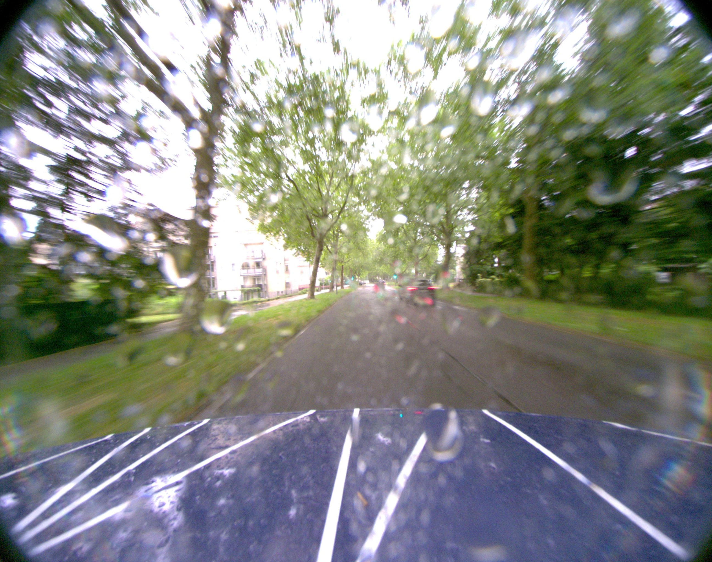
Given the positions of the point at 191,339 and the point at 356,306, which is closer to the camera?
the point at 191,339

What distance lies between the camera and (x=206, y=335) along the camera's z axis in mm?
6950

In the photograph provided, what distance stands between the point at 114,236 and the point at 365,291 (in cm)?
2903

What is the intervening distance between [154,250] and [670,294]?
24.3m

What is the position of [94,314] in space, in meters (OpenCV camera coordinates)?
(-10.60, 1.25, 10.08)

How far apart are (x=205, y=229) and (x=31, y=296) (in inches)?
400

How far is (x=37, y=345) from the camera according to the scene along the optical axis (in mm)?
8237

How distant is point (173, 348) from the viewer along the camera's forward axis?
20.1 ft

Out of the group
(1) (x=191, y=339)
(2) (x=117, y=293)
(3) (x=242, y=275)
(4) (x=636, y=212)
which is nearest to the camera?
(1) (x=191, y=339)

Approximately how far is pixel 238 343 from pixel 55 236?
1219 centimetres

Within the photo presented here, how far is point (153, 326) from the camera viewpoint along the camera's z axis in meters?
12.7

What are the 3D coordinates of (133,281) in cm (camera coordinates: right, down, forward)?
(-1040, -10, 1164)

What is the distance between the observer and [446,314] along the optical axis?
11.2 m

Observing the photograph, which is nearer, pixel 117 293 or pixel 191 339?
pixel 191 339

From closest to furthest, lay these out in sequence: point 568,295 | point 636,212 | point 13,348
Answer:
point 13,348, point 636,212, point 568,295

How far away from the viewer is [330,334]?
804 cm

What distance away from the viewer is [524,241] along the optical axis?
49.6ft

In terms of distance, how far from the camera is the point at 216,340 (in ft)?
22.9

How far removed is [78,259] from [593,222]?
83.6 ft

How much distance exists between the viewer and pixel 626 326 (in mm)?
6509

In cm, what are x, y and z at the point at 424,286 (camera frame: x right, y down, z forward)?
(371, 16, 1379)

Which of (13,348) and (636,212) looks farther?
(636,212)

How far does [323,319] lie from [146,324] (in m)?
9.84
